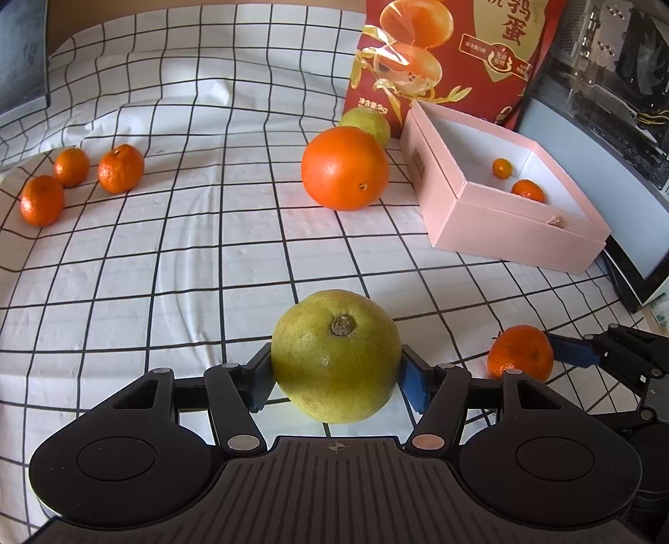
- Suppose the mandarin located at 345,165 and the yellow-green round fruit located at 335,344 traded spots. Would the mandarin located at 345,165 then be nearer the camera than the yellow-green round fruit located at 335,344?
= yes
- To set a cup down right next to the pink box located at 470,210, which side of the image should it go on, left or right?
= right
- If each half of the frame held a separate inventory, which half's inventory, left or right, would be missing the pink box located at 470,210?
= left
